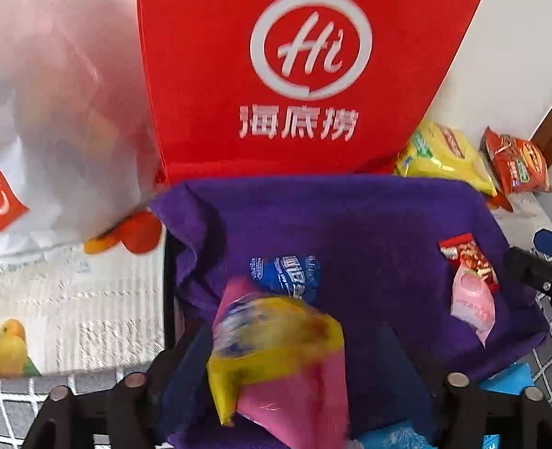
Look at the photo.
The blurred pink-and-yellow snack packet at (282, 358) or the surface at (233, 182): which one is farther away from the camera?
The surface at (233, 182) is the more distant one.
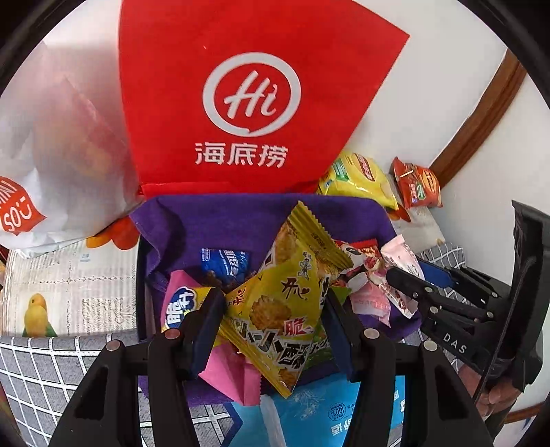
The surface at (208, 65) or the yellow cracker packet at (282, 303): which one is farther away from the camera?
The surface at (208, 65) is the more distant one.
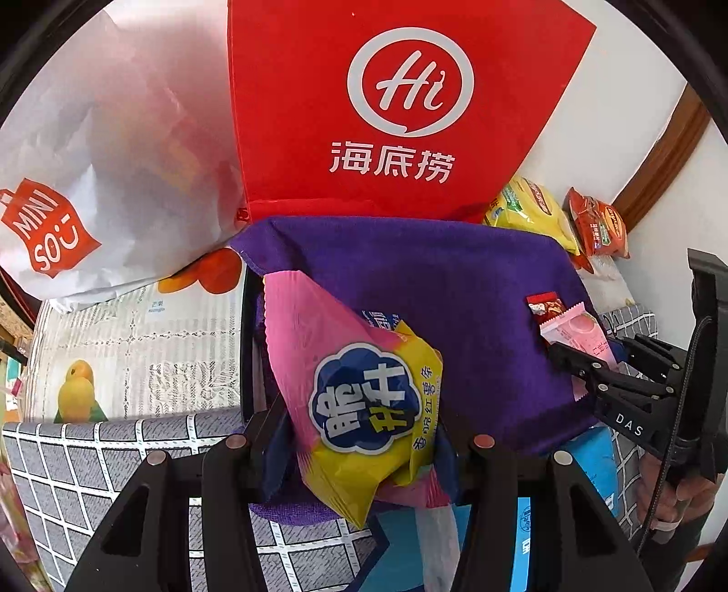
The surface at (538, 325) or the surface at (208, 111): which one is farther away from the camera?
The surface at (538, 325) is the more distant one.
